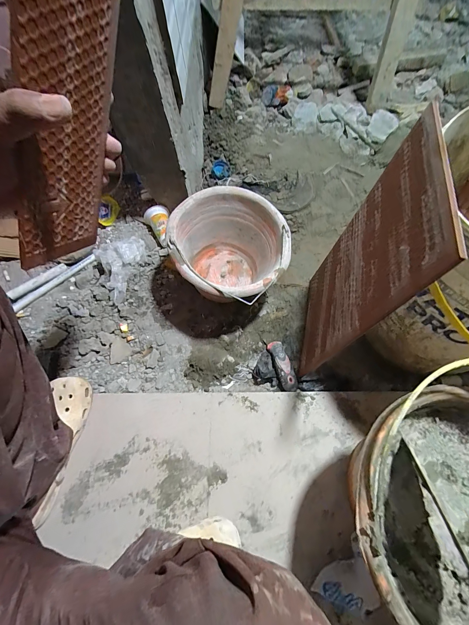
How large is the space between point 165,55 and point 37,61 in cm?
41.5

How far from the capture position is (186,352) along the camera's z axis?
24.66 inches

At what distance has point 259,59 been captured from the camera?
1230 millimetres

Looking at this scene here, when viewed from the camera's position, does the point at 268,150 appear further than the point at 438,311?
Yes

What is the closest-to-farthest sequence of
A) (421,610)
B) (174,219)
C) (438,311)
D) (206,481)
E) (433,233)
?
(433,233) < (421,610) < (438,311) < (206,481) < (174,219)

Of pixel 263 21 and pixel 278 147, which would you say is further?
pixel 263 21

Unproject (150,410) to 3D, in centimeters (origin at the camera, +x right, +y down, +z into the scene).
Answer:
(-16.3, 19.1, 54.2)

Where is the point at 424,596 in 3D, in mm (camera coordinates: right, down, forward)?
(207, 309, 304)

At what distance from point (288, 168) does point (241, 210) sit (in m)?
0.361

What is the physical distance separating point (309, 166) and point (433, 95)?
69.8 centimetres

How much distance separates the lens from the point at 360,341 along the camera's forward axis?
559mm

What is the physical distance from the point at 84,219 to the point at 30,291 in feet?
1.624

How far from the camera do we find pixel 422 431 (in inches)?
14.73

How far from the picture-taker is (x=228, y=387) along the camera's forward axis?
0.595 meters

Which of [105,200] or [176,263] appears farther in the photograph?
[105,200]

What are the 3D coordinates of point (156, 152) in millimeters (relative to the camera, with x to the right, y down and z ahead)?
(-171, -352, 616)

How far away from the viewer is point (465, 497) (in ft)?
1.124

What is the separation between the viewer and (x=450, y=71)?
110.1 centimetres

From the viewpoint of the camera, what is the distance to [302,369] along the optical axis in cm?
54.6

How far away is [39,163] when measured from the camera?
24.3cm

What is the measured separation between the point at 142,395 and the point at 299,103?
115.8 cm

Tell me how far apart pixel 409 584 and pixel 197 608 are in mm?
299

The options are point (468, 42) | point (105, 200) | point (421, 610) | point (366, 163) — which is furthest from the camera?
point (468, 42)
